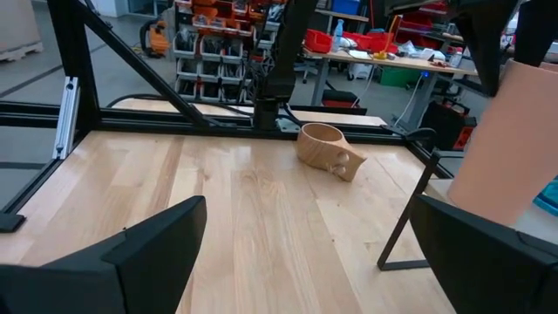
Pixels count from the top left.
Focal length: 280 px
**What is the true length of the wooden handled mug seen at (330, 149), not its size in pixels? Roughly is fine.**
roughly 13 centimetres

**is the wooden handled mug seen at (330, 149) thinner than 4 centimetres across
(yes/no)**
no

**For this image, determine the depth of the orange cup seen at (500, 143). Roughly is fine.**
roughly 23 centimetres

